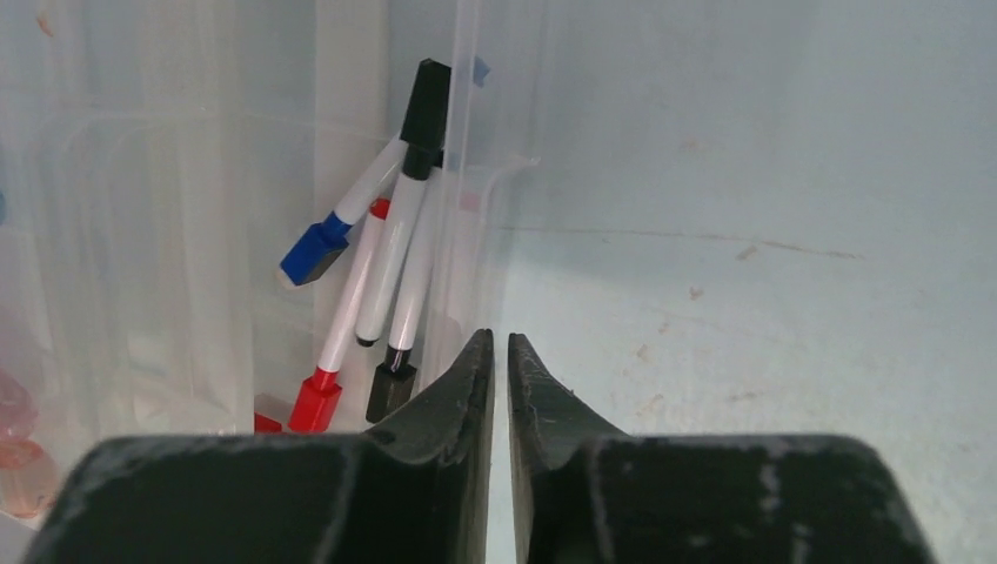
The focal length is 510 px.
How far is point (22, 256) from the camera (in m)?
0.261
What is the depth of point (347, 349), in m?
0.196
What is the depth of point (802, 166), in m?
0.142
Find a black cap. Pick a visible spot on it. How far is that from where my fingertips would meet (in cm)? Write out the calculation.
Where the fingertips would meet: at (495, 344), depth ≈ 14.9 cm
Black cap: at (423, 128), depth ≈ 16.2 cm
Ahead = object depth − fingertip depth = 16.2 − 14.9 = 1.3 cm
Right of the fingertips ≈ -2.3 cm
Down from the fingertips ≈ -6.8 cm
Total distance = √(ahead² + right² + down²) = √(1.3² + (-2.3)² + (-6.8)²) = 7.3 cm
